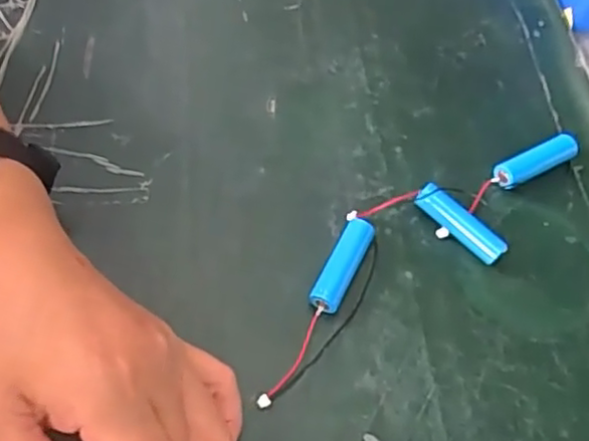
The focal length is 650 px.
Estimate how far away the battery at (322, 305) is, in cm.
30.9
